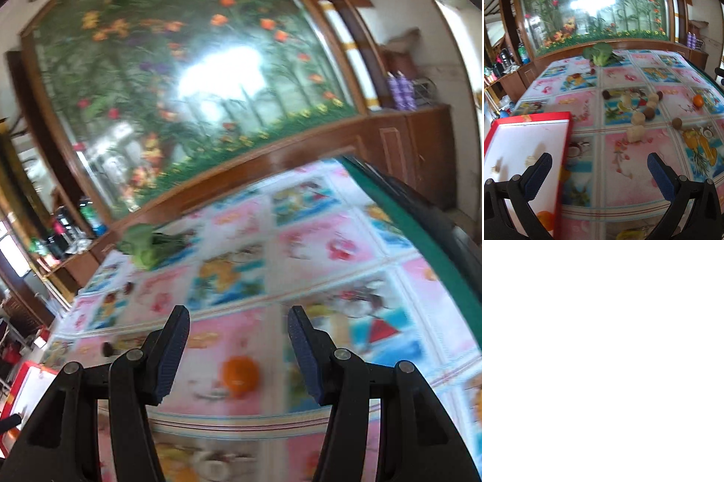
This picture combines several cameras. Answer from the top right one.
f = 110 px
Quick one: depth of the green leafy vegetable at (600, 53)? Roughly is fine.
0.39m
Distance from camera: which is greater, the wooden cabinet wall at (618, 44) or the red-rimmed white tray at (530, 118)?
The wooden cabinet wall
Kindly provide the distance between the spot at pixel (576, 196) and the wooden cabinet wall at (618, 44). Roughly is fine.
1.34m
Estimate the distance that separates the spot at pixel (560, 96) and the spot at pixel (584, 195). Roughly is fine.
0.27m
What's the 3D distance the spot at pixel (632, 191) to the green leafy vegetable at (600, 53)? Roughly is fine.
0.45m
